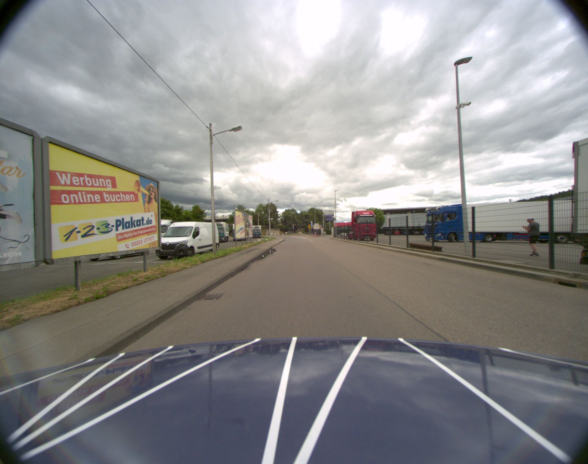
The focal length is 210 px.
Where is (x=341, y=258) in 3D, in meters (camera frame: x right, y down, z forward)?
(2.73, 1.44, 12.27)

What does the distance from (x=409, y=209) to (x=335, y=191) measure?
53879mm

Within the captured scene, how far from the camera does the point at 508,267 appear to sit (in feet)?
22.7

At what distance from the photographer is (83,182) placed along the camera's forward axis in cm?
525

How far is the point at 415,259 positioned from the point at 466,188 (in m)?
4.03

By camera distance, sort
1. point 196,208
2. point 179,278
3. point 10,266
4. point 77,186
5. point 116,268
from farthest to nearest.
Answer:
1. point 196,208
2. point 116,268
3. point 179,278
4. point 77,186
5. point 10,266

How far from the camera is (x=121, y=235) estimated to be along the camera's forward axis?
6.40m

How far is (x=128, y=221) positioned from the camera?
666 centimetres

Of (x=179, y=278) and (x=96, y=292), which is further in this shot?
(x=179, y=278)

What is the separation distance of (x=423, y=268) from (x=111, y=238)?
436 inches

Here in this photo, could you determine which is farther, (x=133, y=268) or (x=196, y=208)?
(x=196, y=208)

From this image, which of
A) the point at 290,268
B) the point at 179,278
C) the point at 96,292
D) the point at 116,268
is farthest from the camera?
the point at 116,268

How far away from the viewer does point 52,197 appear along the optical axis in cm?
455

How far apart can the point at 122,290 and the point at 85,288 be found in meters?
1.13

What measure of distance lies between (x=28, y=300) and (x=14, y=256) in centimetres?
281

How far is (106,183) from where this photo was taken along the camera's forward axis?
587 cm

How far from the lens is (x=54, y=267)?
179 inches

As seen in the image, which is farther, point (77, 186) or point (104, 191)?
point (104, 191)

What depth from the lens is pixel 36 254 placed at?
423 centimetres

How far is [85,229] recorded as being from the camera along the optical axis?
5283 millimetres

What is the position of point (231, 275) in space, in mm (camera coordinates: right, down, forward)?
(-2446, 1602, 7977)

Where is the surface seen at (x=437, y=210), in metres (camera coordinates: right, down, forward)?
(14.98, -2.47, 21.72)

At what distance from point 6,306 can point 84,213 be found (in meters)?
2.92
